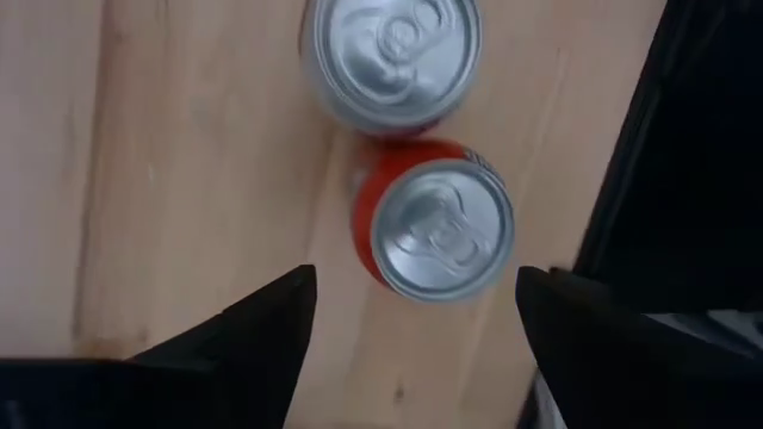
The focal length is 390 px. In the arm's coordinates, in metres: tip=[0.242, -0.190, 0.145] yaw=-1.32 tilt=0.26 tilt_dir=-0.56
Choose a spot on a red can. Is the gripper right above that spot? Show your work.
Red can: at (441, 232)
Spot straight below the gripper: (396, 257)
Gap right in the picture ≈ 0.016 m
Gap up in the picture ≈ 0.008 m
Picture right, in the arm's axes = (cos(yaw), sin(yaw)) = (cos(-1.32), sin(-1.32)) = (0.248, -0.969)
Picture up, in the arm's axes = (-sin(yaw), cos(yaw)) = (0.969, 0.248)
Move = gap right · picture right + gap up · picture up = 0.016 · (0.248, -0.969) + 0.008 · (0.969, 0.248) = (0.012, -0.014) m
Target = tip + move = (0.242, -0.190) + (0.012, -0.014) = (0.254, -0.204) m
Length of the move = √(0.012² + (-0.014)²) = 0.018 m
Lined up (within 0.02 m)? 0.018 < 0.02, so yes
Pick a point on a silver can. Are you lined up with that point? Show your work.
Silver can: at (394, 54)
Spot straight below the gripper: (396, 257)
Gap right in the picture ≈ -0.002 m
Gap up in the picture ≈ 0.068 m
Picture right, in the arm's axes = (cos(yaw), sin(yaw)) = (cos(-1.32), sin(-1.32)) = (0.248, -0.969)
Picture up, in the arm's axes = (-sin(yaw), cos(yaw)) = (0.969, 0.248)
Move = gap right · picture right + gap up · picture up = -0.002 · (0.248, -0.969) + 0.068 · (0.969, 0.248) = (0.065, 0.019) m
Target = tip + move = (0.242, -0.190) + (0.065, 0.019) = (0.307, -0.171) m
Length of the move = √(0.065² + 0.019²) = 0.068 m
Lined up (within 0.02 m)? 0.068 ≥ 0.02, so no
